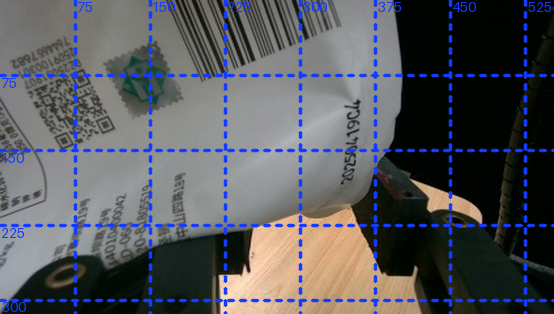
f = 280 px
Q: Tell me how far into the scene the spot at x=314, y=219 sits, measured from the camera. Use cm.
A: 28.7
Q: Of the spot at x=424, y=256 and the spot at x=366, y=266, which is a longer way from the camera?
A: spot at x=366, y=266
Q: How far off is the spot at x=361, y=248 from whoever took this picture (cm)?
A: 25.9
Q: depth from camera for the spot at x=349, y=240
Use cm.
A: 26.7
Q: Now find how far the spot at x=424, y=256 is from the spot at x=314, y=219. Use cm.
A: 21.7
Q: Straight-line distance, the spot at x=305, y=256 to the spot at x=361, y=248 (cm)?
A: 5.4
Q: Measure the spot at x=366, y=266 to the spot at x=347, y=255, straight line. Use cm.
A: 1.7
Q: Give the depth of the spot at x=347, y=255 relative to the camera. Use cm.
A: 25.1
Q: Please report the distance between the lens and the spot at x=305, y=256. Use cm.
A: 24.6
